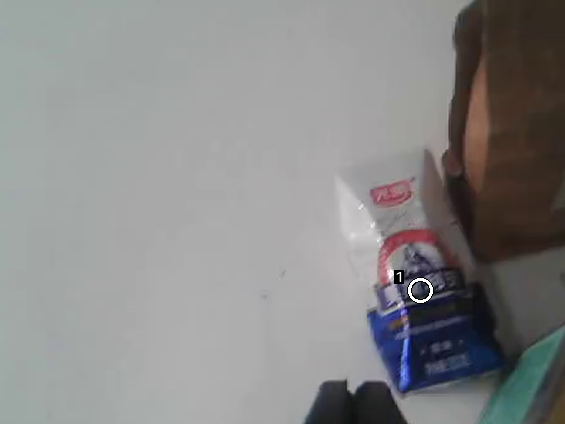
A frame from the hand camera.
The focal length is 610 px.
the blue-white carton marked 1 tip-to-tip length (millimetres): 101
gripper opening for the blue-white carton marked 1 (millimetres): 49
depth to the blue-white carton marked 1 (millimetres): 250
